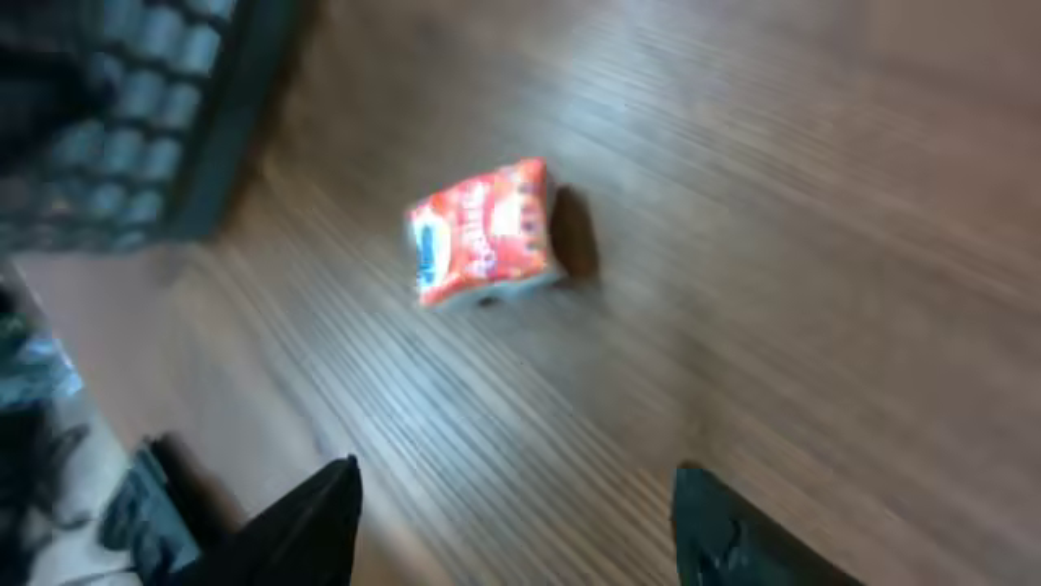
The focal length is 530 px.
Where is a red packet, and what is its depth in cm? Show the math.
Position in the image: (479, 225)
Edges: (476, 178), (492, 296)
Apparent size = √((492 - 476)² + (296 - 178)²) = 119 px
Actual size ≈ 5.2 cm
Distance = focal length × actual size / apparent size = 530 × 5.2 / 119 = 23.2 cm
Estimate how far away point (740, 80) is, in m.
0.213
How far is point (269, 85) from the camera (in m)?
0.357
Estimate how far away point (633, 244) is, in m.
0.230
